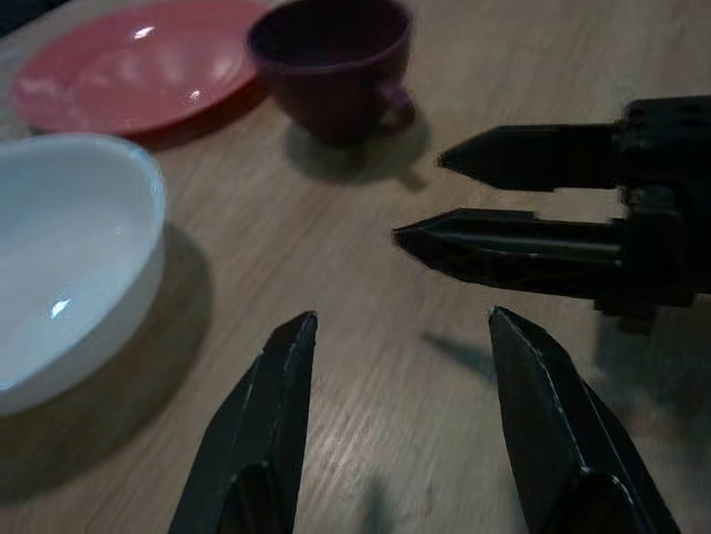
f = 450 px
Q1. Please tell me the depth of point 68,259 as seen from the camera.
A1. 23.9 centimeters

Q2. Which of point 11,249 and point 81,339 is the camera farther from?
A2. point 11,249

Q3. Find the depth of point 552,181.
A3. 18.6 centimeters

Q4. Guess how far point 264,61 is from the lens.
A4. 23.8 centimeters

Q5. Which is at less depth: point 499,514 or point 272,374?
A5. point 272,374

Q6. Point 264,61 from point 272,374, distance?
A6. 20.5 centimeters

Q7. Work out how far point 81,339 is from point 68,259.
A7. 9.9 centimeters

